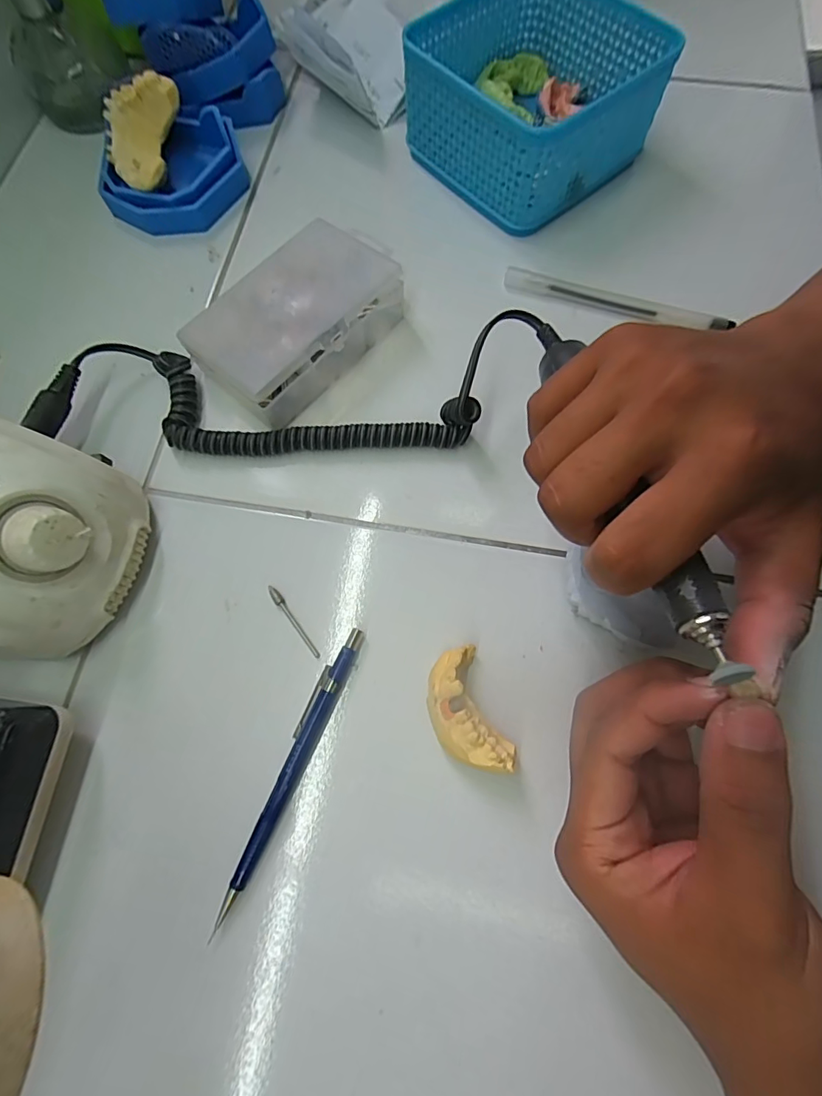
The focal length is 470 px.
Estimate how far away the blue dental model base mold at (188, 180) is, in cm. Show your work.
Edge pixels: (104, 202), (236, 139)
Real span parallel to the image plane: about 10.0 cm
Span in the image = sqrt((236 - 104)^2 + (202 - 139)^2) = 146 px
Depth = focal length * real span / span in the image = 470 * 10.0 / 146 = 32.2 cm
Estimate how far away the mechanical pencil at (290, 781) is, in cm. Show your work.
Edge pixels: (357, 628), (214, 933)
Real span parallel to the image plane: about 15.8 cm
Span in the image = sqrt((357 - 214)^2 + (933 - 628)^2) = 337 px
Depth = focal length * real span / span in the image = 470 * 15.8 / 337 = 22.0 cm
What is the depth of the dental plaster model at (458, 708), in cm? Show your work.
Edge pixels: (450, 649), (499, 773)
Real span parallel to the image plane: about 6.3 cm
Span in the image = sqrt((499 - 450)^2 + (773 - 649)^2) = 133 px
Depth = focal length * real span / span in the image = 470 * 6.3 / 133 = 22.3 cm
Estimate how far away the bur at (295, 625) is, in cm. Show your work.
Edge pixels: (268, 586), (320, 656)
Real span parallel to the image plane: about 4.5 cm
Span in the image = sqrt((320 - 268)^2 + (656 - 586)^2) = 87 px
Depth = focal length * real span / span in the image = 470 * 4.5 / 87 = 24.3 cm
